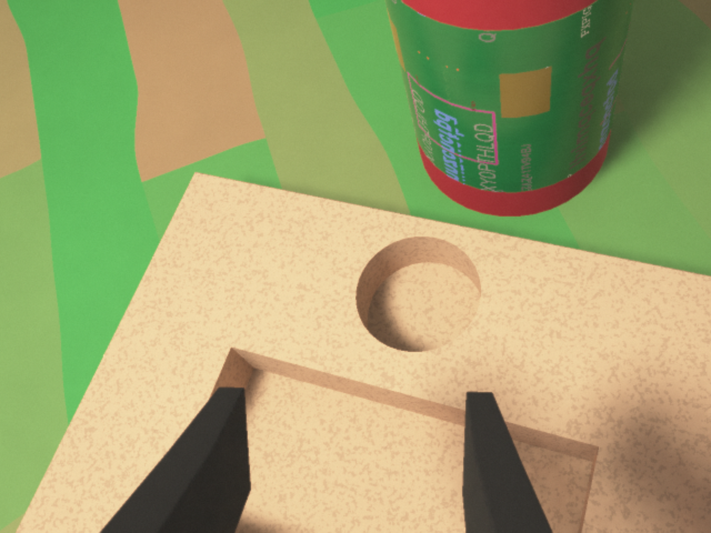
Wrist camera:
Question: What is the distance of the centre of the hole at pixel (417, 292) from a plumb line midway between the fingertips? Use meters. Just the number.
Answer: 0.055

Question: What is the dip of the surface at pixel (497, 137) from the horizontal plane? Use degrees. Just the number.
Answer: 90

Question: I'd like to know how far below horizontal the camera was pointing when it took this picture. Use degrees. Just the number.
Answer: 61

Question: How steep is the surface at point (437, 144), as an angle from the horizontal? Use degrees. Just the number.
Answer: 90

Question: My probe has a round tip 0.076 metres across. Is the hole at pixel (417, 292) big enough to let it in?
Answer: no

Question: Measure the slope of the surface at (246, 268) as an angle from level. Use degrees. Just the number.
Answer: 0

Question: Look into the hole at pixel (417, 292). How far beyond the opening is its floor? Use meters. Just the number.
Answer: 0.017

